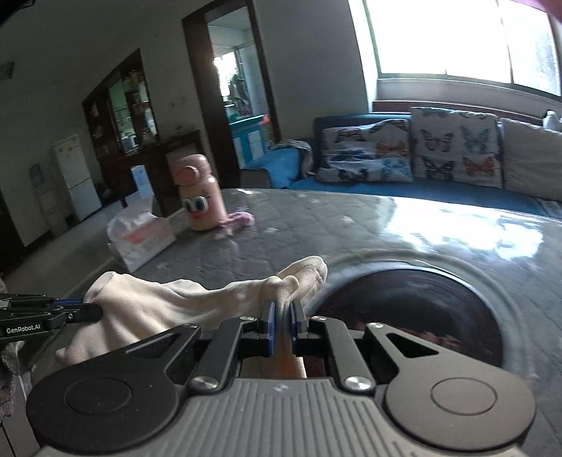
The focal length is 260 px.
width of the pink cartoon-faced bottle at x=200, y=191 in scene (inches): 3
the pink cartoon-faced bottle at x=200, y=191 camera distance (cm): 48
